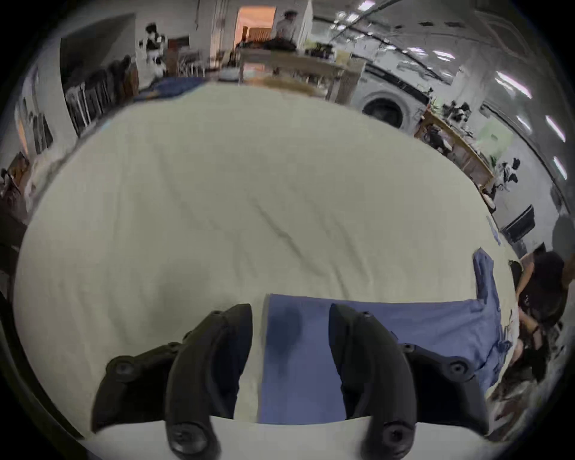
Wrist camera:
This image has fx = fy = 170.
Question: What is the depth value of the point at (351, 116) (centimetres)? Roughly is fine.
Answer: 51

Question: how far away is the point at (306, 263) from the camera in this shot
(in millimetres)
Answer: 175

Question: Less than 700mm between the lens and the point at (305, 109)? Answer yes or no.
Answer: Yes.

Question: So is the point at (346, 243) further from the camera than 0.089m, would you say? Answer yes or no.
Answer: Yes.

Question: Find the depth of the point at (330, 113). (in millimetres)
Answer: 464

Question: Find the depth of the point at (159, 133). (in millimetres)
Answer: 257

